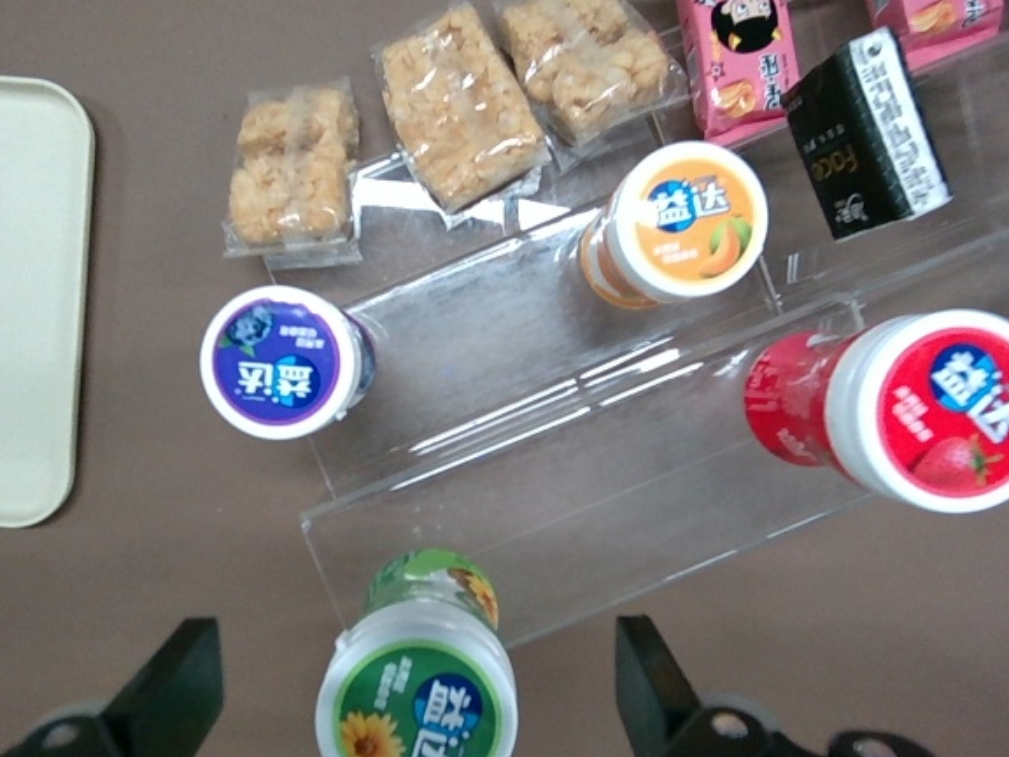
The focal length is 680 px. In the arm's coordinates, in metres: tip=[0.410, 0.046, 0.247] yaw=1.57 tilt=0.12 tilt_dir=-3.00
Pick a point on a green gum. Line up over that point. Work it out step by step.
Green gum: pixel (417, 714)
Going straight down, the gripper lands at: (460, 473)
Gap right in the image ~ -0.004 m
Gap up in the image ~ -0.032 m
Image right, in the arm's axes = (cos(yaw), sin(yaw)) = (cos(1.57), sin(1.57)) = (0.001, 1.000)
Image up, in the arm's axes = (-sin(yaw), cos(yaw)) = (-1.000, 0.001)
Move = gap right * image right + gap up * image up = -0.004 * (0.001, 1.000) + (-0.032) * (-1.000, 0.001) = (0.032, -0.004) m
Target = tip + move = (0.410, 0.046) + (0.032, -0.004) = (0.442, 0.042) m
Length of the move = sqrt(0.032**2 + (-0.004)**2) = 0.032 m
Lined up already (within 0.02 m)? 0.032 >= 0.02, so no
